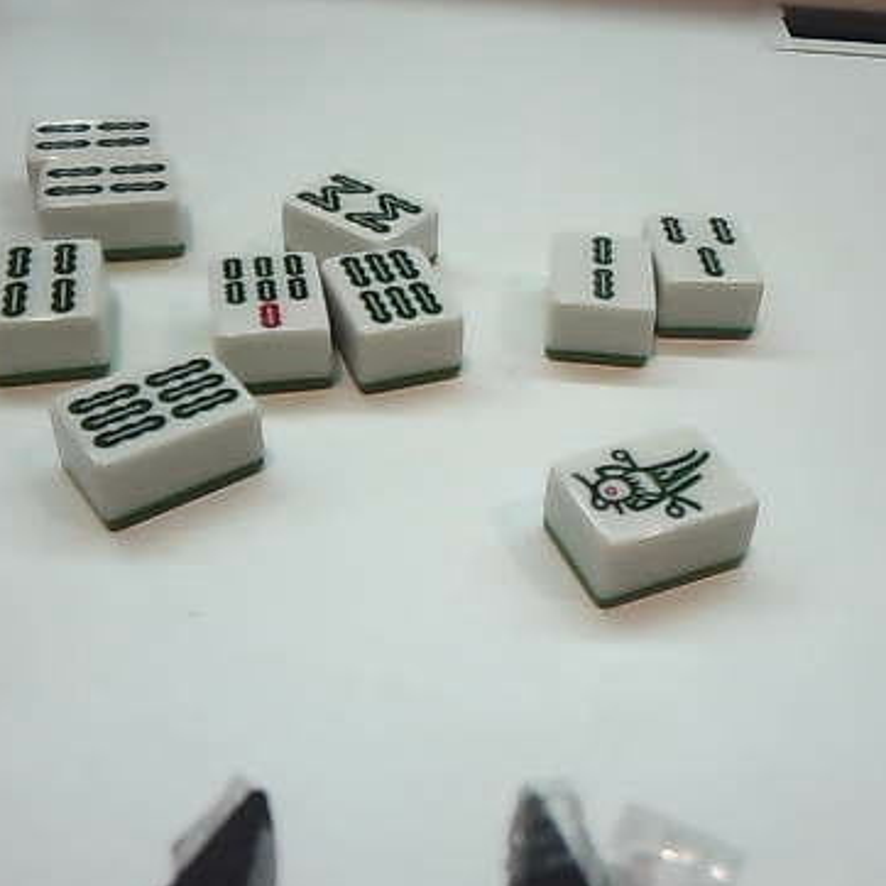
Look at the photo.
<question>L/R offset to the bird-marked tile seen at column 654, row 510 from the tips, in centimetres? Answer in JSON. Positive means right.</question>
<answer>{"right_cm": 4.4}</answer>
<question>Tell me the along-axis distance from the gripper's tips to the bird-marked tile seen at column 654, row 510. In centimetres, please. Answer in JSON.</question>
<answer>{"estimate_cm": 15.3}</answer>
